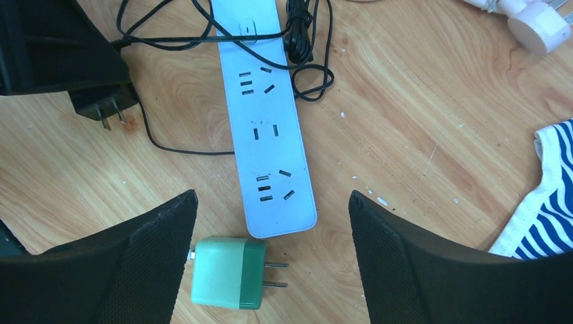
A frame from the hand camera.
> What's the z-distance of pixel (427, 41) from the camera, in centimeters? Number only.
22.5
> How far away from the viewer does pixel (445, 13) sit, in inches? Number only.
8.9
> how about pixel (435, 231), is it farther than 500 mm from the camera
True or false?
False
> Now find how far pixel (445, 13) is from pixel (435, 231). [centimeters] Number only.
17.0
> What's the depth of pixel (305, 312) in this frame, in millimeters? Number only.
204
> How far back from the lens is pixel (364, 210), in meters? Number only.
0.121
